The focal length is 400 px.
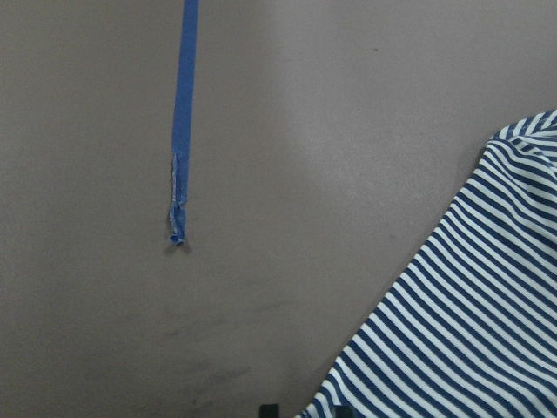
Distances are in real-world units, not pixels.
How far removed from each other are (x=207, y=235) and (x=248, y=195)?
3.1cm

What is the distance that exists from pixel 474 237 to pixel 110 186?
19.1 cm

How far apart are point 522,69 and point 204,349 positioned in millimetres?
275

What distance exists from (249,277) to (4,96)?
0.181m

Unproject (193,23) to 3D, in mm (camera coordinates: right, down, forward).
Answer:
(-58, -127, 275)

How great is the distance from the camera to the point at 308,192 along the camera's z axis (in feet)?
0.712

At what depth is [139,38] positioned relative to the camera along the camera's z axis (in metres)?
0.265

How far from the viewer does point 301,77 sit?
258mm

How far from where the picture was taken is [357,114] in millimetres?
246

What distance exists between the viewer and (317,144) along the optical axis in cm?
23.3

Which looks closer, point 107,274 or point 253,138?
point 107,274

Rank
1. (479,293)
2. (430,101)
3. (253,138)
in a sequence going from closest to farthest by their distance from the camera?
(479,293) < (253,138) < (430,101)

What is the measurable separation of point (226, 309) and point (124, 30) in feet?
0.659

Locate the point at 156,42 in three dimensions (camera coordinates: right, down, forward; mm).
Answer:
(-80, -111, 265)

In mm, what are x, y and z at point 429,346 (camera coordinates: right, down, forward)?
(67, 60, 181)

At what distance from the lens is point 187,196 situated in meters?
0.210

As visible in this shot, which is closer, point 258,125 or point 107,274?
point 107,274

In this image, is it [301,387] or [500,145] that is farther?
[500,145]

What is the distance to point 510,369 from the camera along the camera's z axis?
0.178 meters

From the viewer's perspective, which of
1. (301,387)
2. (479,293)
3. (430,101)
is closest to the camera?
(301,387)

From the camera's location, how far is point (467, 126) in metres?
0.249

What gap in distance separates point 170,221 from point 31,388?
90mm

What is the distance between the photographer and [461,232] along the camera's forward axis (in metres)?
0.211
